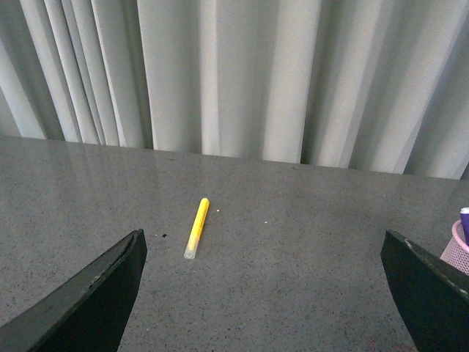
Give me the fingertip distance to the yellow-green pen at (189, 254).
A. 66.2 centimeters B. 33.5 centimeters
B
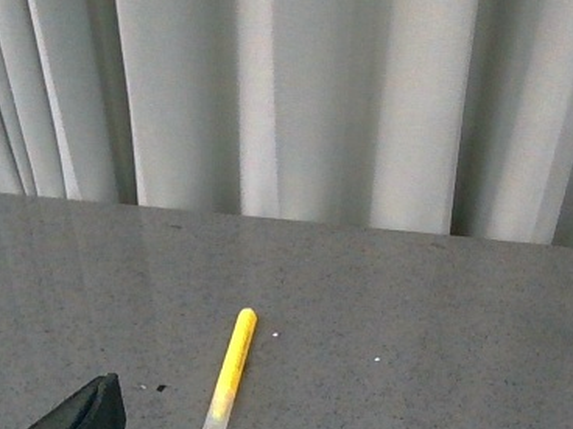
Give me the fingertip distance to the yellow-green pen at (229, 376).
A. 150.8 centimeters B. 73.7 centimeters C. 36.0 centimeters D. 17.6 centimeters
C
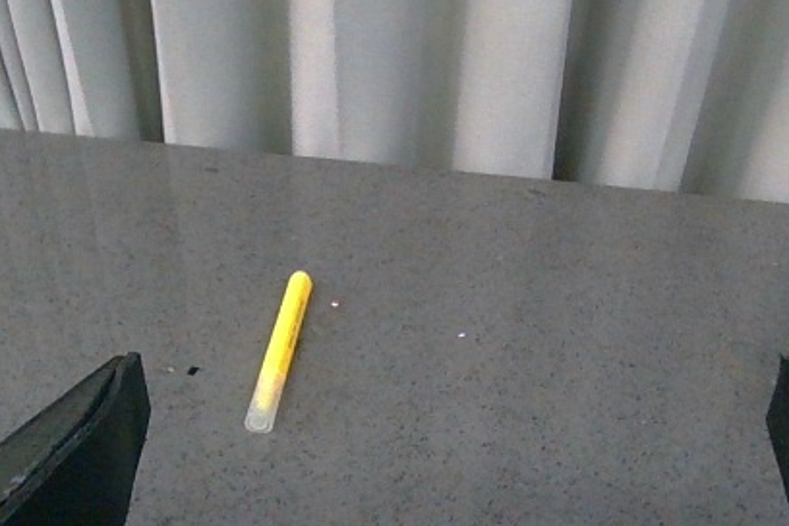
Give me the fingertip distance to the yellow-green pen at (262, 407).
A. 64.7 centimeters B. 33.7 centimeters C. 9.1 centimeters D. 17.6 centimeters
B
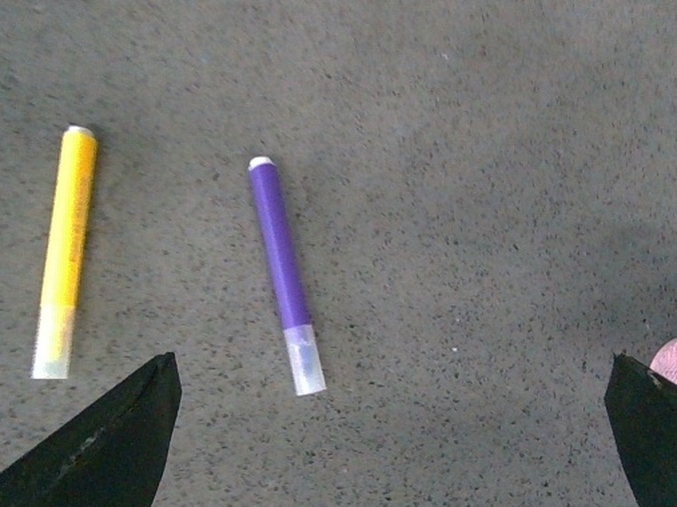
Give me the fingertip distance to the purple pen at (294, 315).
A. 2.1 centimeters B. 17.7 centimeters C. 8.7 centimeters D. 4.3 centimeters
B
